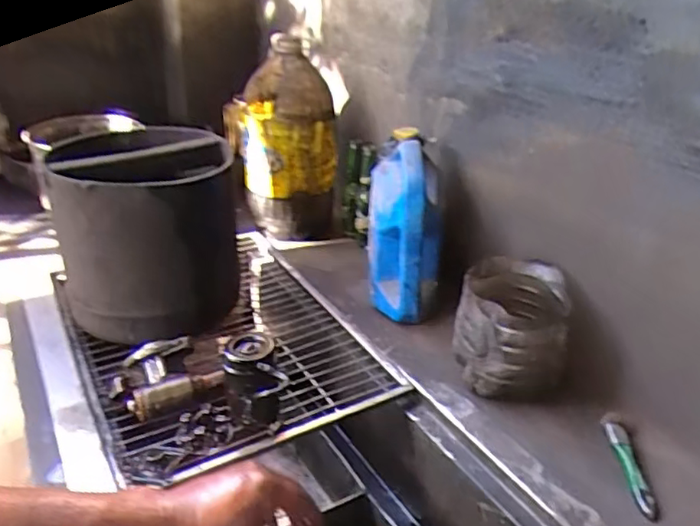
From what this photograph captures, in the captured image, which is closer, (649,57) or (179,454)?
(649,57)

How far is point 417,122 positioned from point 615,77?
1.338 ft

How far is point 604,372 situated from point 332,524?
0.443 m

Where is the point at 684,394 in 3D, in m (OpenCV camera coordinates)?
(0.432, 0.170, 0.789)

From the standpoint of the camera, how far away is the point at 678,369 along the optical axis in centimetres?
79.6

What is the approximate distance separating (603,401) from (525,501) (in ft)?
0.713

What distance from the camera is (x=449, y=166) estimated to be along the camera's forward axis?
1.006 meters

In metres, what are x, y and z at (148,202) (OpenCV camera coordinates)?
(-0.296, -0.089, 0.895)

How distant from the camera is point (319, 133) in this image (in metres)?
1.181

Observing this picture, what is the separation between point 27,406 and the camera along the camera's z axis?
857mm

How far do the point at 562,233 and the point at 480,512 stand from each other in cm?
41.6

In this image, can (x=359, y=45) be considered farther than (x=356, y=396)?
Yes

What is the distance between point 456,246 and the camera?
43.90 inches

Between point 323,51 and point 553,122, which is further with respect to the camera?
point 323,51

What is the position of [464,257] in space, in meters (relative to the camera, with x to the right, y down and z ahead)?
(0.209, -0.010, 1.115)

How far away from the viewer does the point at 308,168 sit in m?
1.235

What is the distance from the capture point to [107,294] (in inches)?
36.71

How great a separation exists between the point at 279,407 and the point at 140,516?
0.382 meters

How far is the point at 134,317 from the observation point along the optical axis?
3.117 ft

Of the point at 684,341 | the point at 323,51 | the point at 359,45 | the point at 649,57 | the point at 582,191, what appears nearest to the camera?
the point at 649,57

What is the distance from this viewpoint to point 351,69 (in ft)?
4.027

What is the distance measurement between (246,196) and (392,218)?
18.38 inches

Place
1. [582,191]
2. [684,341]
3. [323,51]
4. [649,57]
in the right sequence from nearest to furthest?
[649,57] < [684,341] < [582,191] < [323,51]
